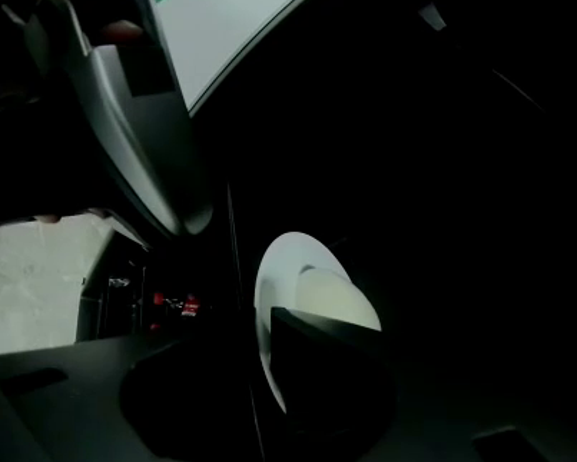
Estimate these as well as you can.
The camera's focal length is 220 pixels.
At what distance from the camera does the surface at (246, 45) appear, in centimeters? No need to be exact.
I'd say 11 centimeters.
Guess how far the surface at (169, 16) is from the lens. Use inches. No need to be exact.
It's roughly 9 inches from the lens.
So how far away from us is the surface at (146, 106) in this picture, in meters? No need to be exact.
The surface at (146, 106) sits about 0.05 meters away.
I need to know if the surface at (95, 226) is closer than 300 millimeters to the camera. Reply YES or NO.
NO
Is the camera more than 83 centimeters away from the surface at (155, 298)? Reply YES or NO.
NO
